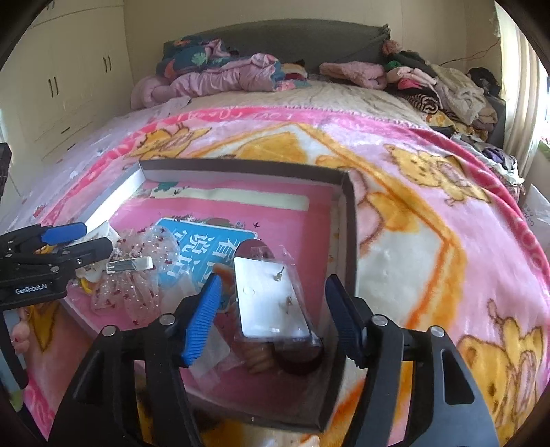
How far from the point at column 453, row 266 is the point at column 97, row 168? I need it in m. 0.682 m
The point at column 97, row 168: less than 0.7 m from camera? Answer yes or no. yes
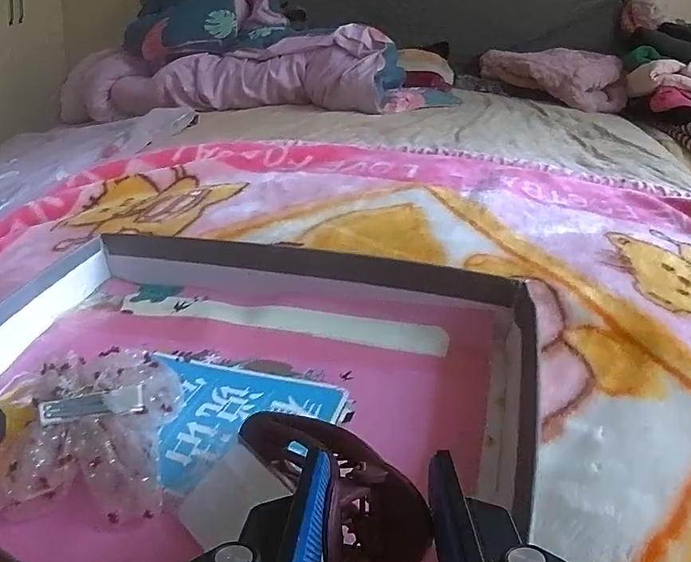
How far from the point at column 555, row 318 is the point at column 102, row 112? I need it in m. 1.506 m
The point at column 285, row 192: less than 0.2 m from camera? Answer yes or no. no
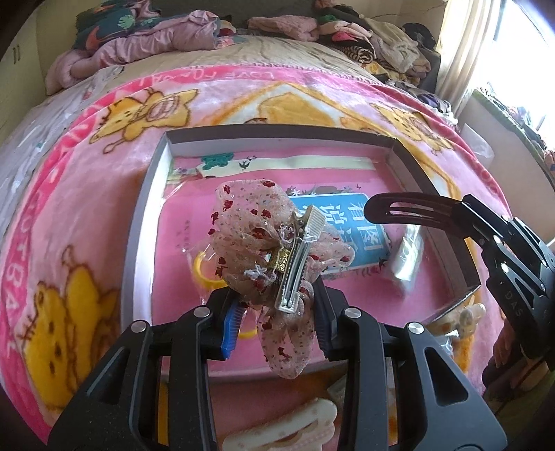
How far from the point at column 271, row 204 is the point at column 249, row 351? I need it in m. 0.102 m
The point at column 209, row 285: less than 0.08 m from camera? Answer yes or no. no
